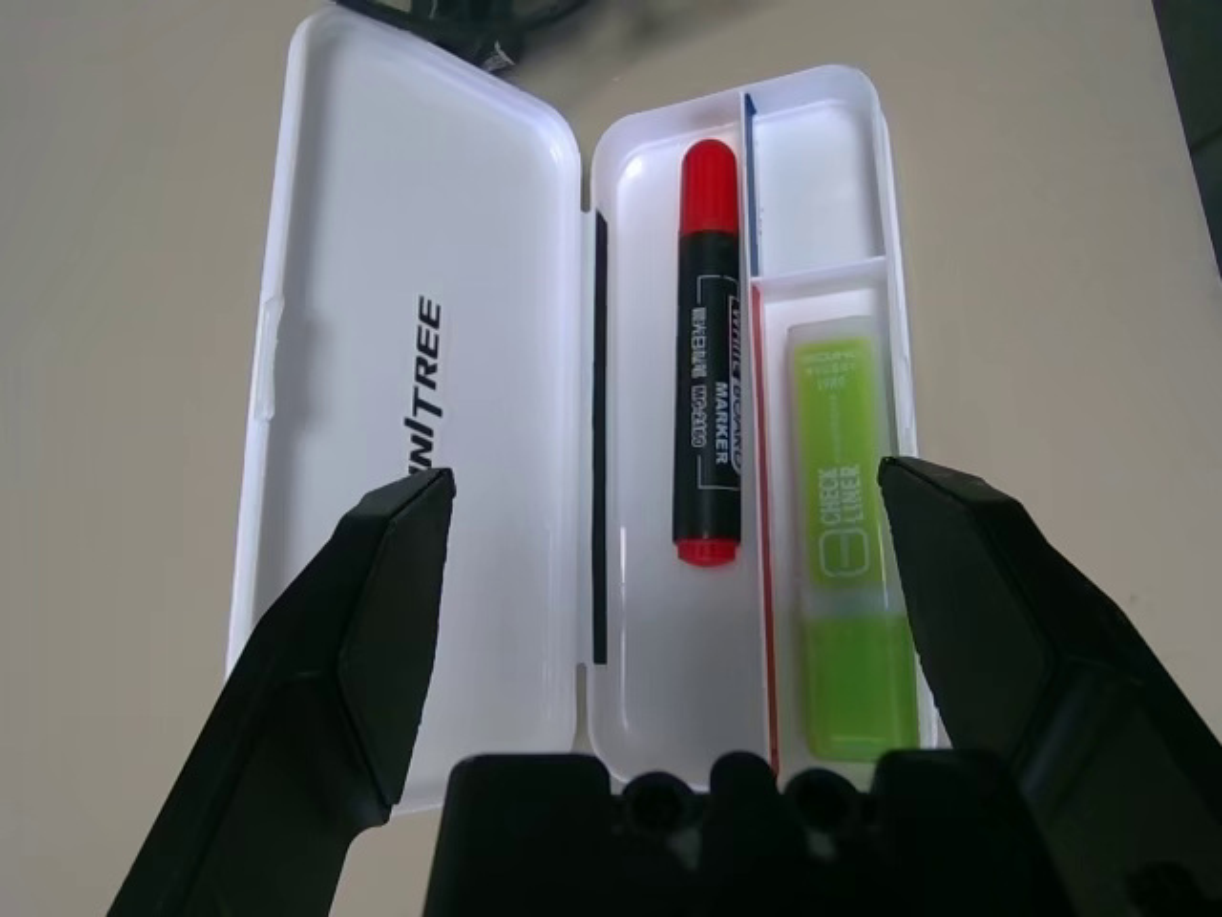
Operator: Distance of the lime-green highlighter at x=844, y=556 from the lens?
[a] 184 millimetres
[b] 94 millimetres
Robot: [a] 184 millimetres
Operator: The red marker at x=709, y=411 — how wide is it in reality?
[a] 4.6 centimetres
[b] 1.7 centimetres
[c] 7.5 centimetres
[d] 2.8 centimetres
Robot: [b] 1.7 centimetres
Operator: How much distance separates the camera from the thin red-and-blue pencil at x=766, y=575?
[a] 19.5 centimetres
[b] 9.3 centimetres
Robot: [a] 19.5 centimetres
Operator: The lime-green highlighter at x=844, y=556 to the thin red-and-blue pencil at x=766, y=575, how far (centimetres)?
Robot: 2.1 centimetres.
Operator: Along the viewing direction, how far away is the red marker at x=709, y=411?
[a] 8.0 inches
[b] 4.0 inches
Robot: [a] 8.0 inches
